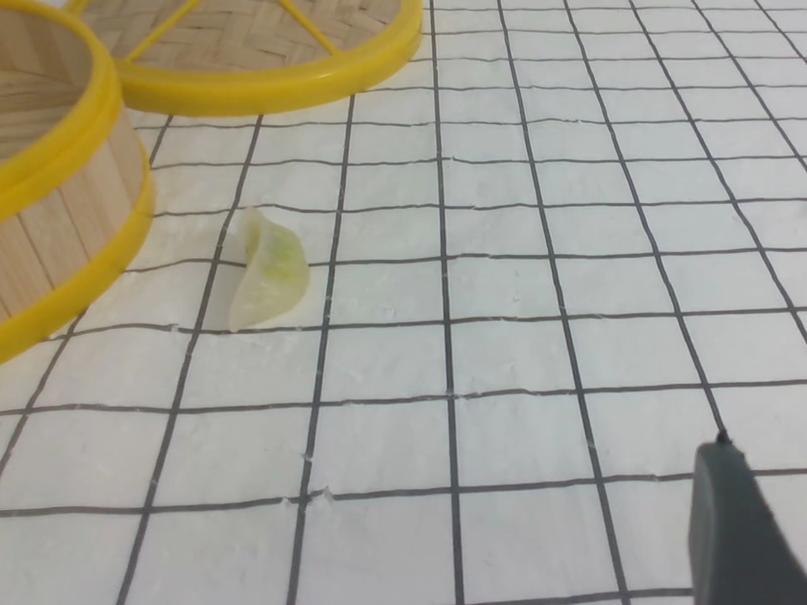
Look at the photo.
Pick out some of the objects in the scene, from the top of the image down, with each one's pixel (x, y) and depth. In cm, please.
- yellow woven steamer lid: [182, 57]; 42.3 cm
- translucent green dumpling: [276, 277]; 30.1 cm

